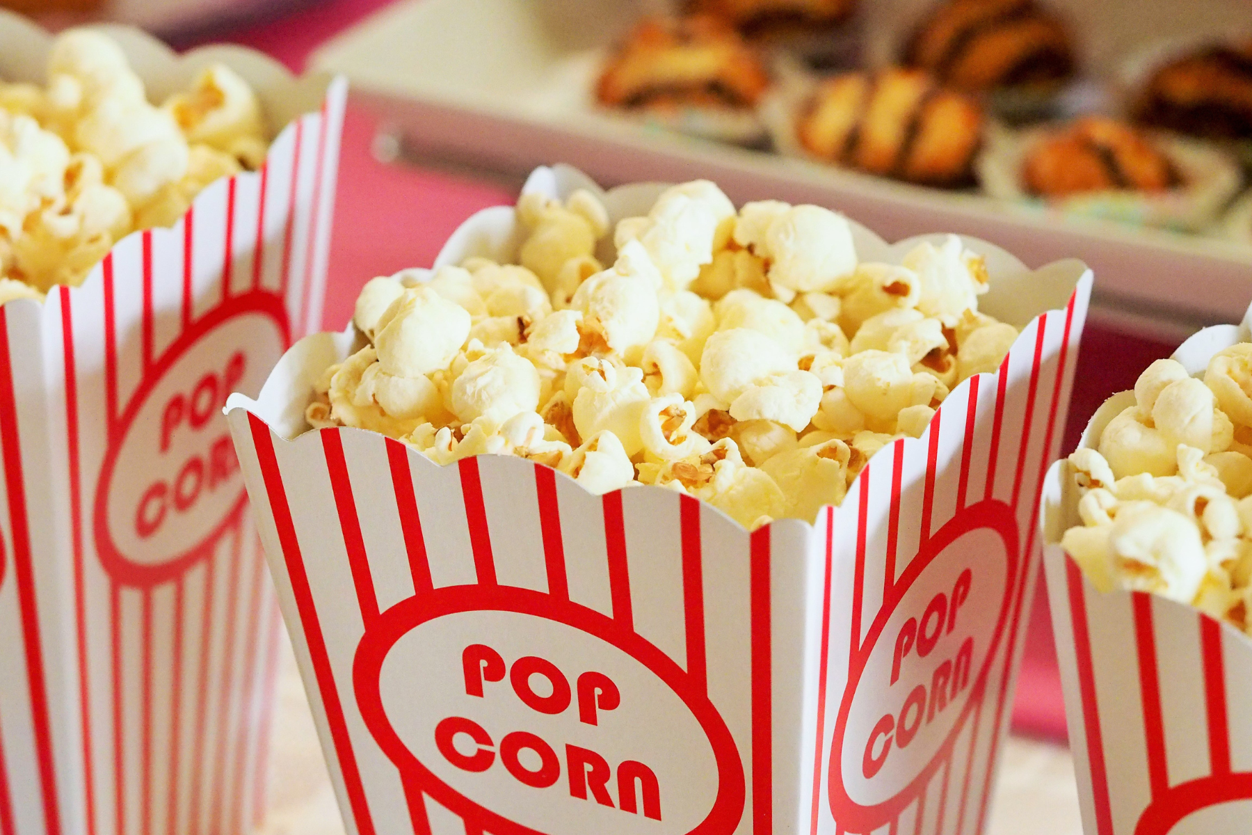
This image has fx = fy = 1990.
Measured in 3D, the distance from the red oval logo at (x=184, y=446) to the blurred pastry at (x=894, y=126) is 225 millimeters.
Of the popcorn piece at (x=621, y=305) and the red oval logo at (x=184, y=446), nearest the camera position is the popcorn piece.
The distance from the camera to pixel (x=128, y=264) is 306 millimeters.
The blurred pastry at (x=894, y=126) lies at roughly 491 millimeters from the camera.
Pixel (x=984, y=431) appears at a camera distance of 280 millimeters.
